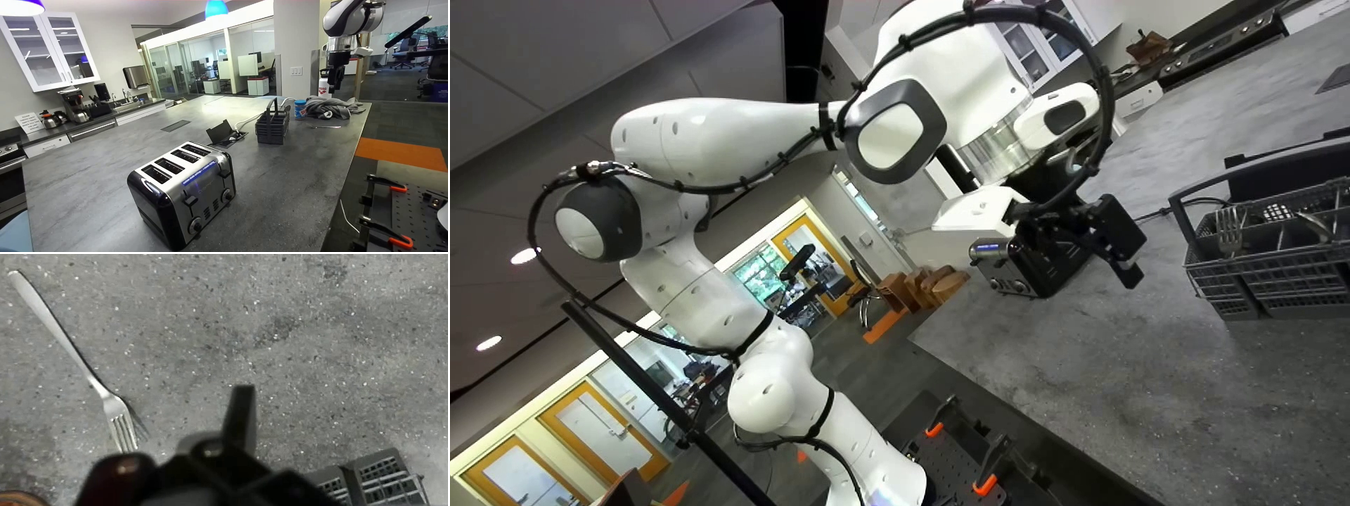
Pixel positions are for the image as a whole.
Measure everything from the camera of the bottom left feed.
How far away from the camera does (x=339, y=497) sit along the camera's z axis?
1.490 ft

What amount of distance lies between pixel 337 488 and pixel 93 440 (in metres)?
0.243

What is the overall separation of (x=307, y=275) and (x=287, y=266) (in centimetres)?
2.0

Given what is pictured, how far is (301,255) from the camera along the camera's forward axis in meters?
0.395

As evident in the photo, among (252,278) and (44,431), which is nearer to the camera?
(252,278)

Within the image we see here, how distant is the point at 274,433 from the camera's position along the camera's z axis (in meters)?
0.475

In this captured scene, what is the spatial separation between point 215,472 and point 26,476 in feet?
1.475

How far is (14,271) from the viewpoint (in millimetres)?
419

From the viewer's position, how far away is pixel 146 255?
0.405 m

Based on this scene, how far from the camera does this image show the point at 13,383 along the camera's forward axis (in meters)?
0.466

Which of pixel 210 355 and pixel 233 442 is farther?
pixel 210 355

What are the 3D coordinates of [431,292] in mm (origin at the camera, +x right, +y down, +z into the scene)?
(187, -79, 402)

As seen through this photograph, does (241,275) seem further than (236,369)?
No

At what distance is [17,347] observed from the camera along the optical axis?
0.450m

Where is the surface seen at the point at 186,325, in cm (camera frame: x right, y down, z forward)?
(-3.3, -4.9, 43.0)

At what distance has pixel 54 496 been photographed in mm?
520

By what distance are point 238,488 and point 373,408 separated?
38.6 centimetres
